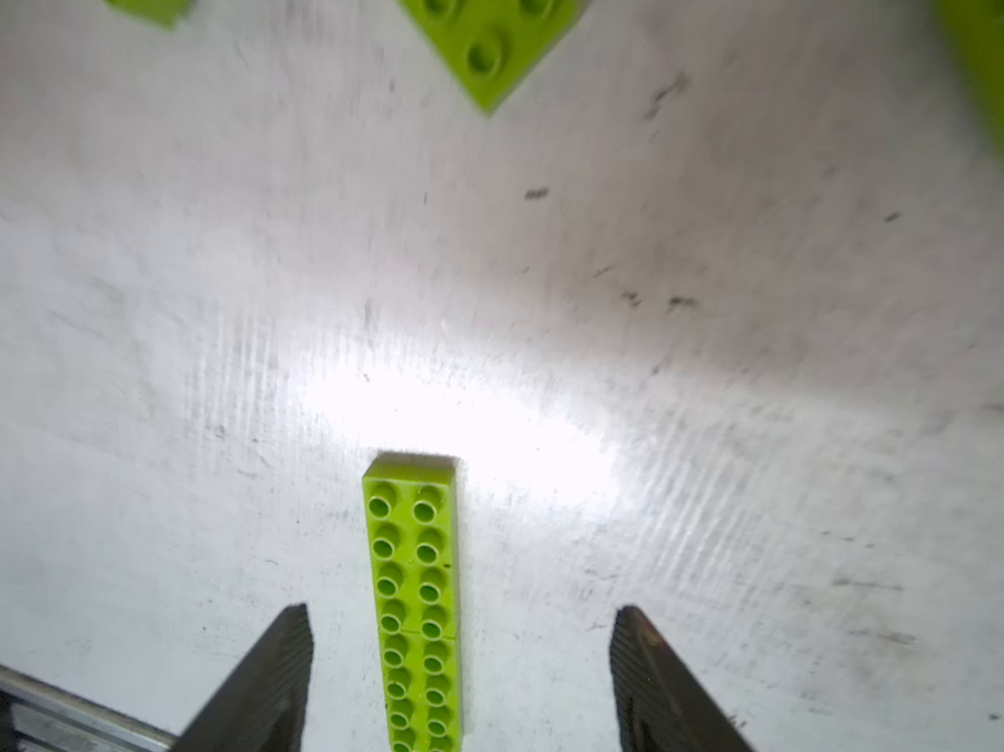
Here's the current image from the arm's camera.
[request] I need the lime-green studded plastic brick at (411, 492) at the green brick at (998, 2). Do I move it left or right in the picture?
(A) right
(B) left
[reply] (A)
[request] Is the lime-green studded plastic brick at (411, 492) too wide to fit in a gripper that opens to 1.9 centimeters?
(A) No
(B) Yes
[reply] (B)
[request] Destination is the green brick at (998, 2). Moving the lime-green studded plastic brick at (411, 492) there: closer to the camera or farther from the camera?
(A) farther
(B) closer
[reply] (B)
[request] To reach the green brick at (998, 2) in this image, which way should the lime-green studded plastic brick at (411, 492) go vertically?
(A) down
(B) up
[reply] (B)
